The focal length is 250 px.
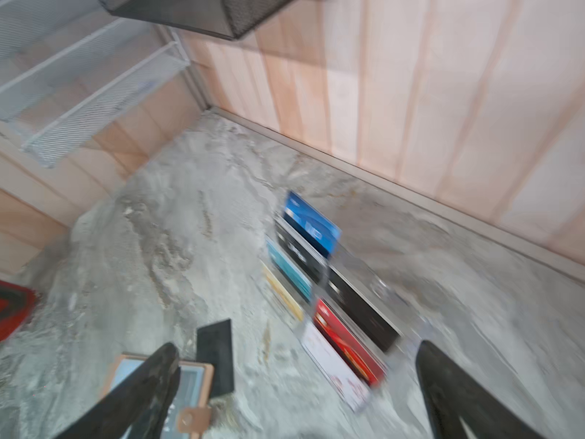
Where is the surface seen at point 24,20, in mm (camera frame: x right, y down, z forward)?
(-453, -317, 418)

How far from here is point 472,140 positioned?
0.982 ft

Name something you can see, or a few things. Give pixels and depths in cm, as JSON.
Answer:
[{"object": "holder", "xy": [199, 374], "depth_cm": 32.1}]

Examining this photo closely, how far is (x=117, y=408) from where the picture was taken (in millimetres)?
64

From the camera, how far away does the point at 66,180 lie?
570 mm

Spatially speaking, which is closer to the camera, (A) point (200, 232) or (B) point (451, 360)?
(B) point (451, 360)

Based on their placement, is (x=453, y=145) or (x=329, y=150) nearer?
(x=453, y=145)

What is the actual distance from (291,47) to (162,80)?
0.990 feet

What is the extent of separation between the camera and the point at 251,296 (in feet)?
1.200

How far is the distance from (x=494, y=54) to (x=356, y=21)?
157mm

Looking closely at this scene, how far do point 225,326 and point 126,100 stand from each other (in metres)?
0.452

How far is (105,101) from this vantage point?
1.519 ft

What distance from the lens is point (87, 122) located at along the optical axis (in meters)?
0.452

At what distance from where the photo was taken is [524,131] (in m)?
0.258

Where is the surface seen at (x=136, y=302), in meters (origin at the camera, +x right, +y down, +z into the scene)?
(-0.255, 0.128, 0.410)

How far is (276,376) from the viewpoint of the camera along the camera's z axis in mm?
305

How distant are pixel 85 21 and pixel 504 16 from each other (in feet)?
2.185

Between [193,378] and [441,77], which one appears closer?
[441,77]
